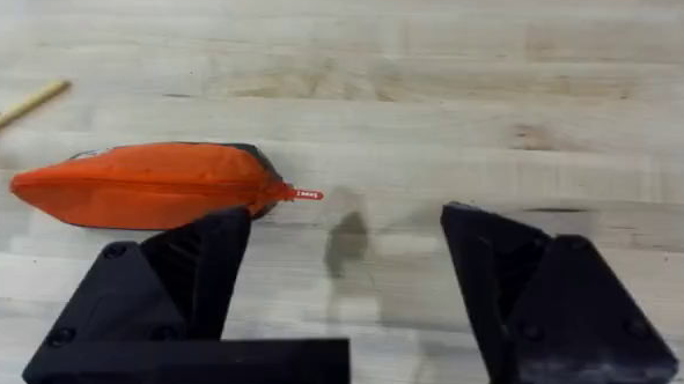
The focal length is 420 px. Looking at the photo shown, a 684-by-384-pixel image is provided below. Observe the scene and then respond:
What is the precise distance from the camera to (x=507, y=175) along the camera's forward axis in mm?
414

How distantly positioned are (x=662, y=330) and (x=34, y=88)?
0.688 metres

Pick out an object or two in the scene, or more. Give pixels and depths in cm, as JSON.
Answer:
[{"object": "bag", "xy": [141, 185], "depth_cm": 35.1}]

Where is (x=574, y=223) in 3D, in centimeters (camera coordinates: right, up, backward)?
(22.1, -3.0, -40.3)

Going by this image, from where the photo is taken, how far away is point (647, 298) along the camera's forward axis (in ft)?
1.278

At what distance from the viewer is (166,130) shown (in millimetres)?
453

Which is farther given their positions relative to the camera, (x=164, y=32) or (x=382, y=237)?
(x=164, y=32)

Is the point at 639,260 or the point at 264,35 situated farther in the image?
the point at 264,35

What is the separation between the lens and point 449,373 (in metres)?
0.400

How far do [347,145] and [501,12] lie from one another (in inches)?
8.26

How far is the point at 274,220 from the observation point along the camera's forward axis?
43.1cm

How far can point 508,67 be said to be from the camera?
0.425m

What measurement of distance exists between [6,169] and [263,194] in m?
0.309

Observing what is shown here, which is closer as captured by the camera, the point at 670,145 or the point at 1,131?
the point at 670,145

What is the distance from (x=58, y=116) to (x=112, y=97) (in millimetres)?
65

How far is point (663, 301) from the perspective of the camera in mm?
388

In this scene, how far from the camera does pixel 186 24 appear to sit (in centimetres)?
46.5

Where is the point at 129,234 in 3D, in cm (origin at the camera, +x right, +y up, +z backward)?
(-22.2, -4.4, -44.3)
